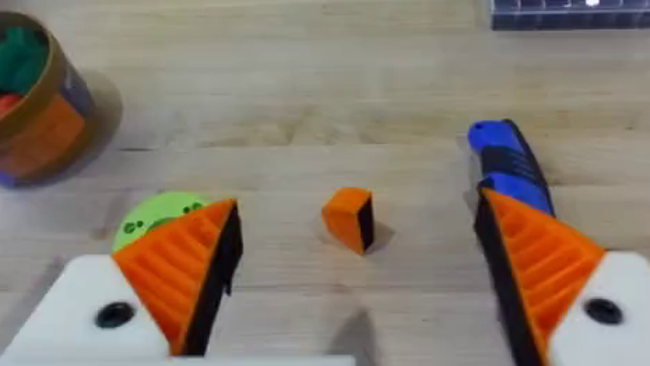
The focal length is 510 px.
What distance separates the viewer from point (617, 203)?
16.44 inches

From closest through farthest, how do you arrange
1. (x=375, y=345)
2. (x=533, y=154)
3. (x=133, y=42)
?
(x=375, y=345) < (x=533, y=154) < (x=133, y=42)

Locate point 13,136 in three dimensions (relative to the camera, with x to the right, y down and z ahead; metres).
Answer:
(-0.250, -0.038, 0.421)

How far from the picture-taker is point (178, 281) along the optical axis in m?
0.140

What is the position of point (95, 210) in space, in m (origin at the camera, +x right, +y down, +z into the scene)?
(-0.206, 0.024, 0.473)

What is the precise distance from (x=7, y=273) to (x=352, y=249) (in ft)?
0.976

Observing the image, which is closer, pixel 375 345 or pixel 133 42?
pixel 375 345

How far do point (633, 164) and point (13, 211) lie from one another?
0.556 meters

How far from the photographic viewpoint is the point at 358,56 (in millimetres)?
518

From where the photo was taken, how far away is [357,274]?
1.372 ft

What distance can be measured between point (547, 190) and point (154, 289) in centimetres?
34.5

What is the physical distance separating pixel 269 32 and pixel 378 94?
5.66 inches

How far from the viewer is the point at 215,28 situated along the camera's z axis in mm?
557

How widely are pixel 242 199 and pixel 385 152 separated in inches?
5.31

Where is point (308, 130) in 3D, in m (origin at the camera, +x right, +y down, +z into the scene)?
(-0.016, -0.050, 0.485)

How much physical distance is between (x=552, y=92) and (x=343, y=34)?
0.218 m

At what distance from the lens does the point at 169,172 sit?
1.582 feet

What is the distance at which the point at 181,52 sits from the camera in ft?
1.795

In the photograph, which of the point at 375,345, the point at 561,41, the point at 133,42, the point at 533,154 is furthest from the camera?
the point at 133,42

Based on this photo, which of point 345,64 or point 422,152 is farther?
point 345,64

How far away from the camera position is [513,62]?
49.2 cm

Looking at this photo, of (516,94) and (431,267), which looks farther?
(516,94)

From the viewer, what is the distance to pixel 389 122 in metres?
0.479
